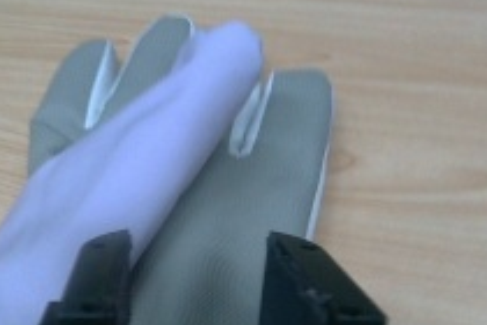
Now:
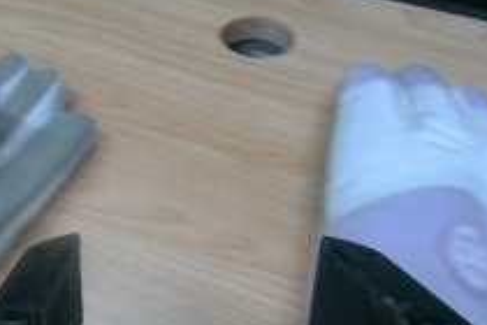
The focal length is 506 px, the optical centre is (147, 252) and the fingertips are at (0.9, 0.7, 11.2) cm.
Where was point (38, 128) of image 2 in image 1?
[264, 97]
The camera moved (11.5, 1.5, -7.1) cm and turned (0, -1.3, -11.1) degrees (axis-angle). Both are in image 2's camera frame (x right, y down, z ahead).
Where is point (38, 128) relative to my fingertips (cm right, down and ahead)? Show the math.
In image 1: (264, 97)
Lens distortion: small
With the camera's turn undone = (264, 97) rotated by (0, 1.3, 11.1) degrees = (304, 123)
Disparity in x = 304 − 38 = 266 px
Pixels from centre = 304 − 147 = 157 px
Depth = (focal length × move right − pixels from centre × move ahead) ÷ disparity = (506 × 11.5 − 157 × (-7.1)) ÷ 266 = (5819 − (-1114.7)) ÷ 266 = 6933.7 ÷ 266 = 26.1 cm
Right of the camera = (x − centre x) × depth ÷ focal length = (38 − 147) × 26.1 ÷ 506 = -5.6 cm
Down from the camera = (y − centre y) × depth ÷ focal length = (128 − 252) × 26.1 ÷ 506 = -6.4 cm
Offset = (right, down, depth) − fingertips = (-5.6, -6.4, 26.1) − (0.9, 0.7, 11.2) = (-6.5, -7.1, 14.9) cm
Between the fingers? no
